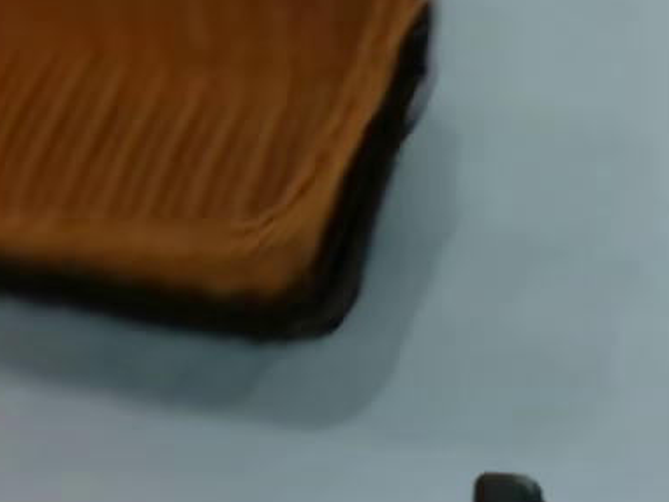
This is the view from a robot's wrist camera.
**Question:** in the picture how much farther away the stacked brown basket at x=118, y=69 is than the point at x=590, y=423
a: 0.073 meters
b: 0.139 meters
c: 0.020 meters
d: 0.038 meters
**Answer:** b: 0.139 meters

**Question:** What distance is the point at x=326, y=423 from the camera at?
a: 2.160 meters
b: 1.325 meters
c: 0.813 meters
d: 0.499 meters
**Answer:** d: 0.499 meters

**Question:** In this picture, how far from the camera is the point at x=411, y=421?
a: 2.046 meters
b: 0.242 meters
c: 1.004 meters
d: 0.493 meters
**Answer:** d: 0.493 meters

